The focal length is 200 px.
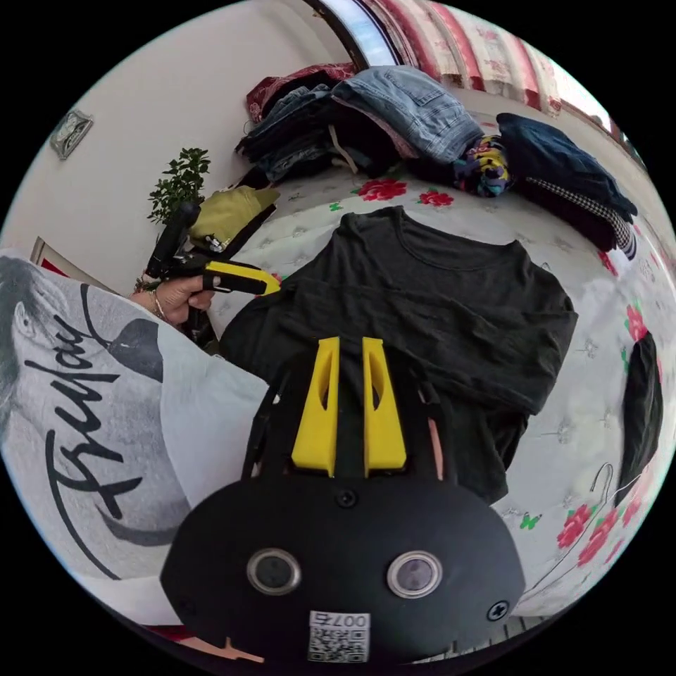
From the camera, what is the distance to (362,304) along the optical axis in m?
0.291

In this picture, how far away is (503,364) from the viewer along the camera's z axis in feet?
0.628

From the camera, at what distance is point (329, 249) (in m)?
0.360

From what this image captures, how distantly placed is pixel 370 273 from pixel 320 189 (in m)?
0.483

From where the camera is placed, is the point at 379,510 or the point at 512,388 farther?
the point at 512,388

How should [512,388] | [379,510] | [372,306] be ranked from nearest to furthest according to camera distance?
1. [379,510]
2. [512,388]
3. [372,306]

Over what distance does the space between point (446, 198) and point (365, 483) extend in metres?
0.543

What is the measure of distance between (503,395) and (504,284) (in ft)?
0.567

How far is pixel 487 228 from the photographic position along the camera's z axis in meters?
0.282

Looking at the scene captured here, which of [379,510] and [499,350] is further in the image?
[499,350]

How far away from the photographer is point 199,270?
191 mm

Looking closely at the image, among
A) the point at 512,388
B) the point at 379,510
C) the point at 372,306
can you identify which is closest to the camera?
the point at 379,510

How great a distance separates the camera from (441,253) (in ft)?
0.954

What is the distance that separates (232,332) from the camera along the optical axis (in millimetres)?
378

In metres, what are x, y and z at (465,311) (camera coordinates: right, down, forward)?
(0.172, -0.045, 0.234)

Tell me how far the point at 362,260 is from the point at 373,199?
0.818ft

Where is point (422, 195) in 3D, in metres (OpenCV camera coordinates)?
(0.204, -0.362, 0.373)

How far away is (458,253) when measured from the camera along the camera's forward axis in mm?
280

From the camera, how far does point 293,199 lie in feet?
1.895

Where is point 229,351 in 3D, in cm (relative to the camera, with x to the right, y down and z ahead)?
(-21.9, 1.4, 36.3)

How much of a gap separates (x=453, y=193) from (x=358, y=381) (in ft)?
1.613

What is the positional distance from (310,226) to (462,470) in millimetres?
578
